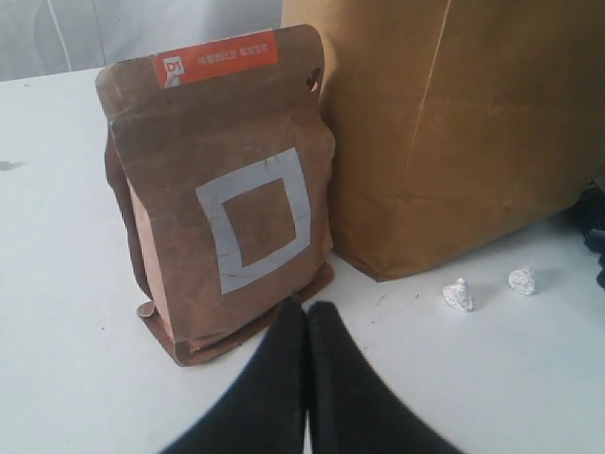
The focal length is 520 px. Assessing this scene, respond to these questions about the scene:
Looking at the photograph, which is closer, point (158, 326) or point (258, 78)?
point (258, 78)

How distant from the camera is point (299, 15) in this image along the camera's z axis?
0.981ft

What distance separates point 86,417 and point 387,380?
0.511 ft

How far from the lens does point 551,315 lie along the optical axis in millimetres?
331

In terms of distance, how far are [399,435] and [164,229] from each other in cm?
18.1

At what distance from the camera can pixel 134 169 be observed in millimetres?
218

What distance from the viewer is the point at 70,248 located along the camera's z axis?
36.8 cm

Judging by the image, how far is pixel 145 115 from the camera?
0.701 ft

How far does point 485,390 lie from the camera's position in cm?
28.6

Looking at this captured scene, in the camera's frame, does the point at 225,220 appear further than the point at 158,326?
No

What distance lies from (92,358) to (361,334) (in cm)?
15.4

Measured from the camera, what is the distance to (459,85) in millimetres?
263

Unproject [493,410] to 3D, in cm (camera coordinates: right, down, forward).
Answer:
(9.9, 9.5, 27.6)

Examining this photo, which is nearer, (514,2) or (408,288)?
(514,2)

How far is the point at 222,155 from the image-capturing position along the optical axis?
9.73 inches

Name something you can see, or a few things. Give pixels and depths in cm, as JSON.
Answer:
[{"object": "bag", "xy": [460, 107], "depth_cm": 27.1}, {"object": "pouch", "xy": [224, 193], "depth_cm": 25.0}]

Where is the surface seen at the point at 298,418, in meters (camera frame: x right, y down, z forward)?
(-0.001, 0.027, 0.075)
